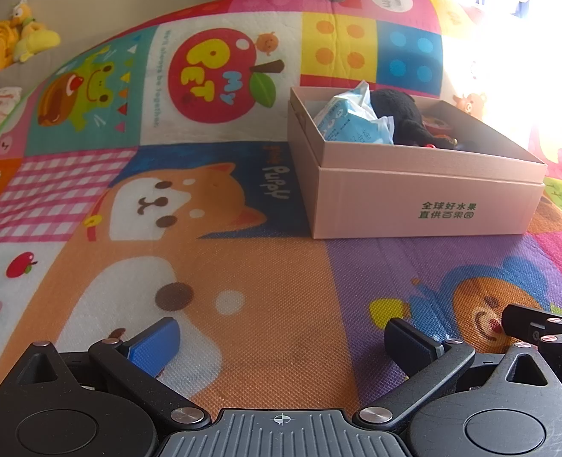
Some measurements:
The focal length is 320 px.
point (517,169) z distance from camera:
7 inches
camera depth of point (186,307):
6 inches
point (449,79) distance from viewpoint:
15 inches
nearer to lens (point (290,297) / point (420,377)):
point (420,377)
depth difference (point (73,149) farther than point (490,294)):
7 inches
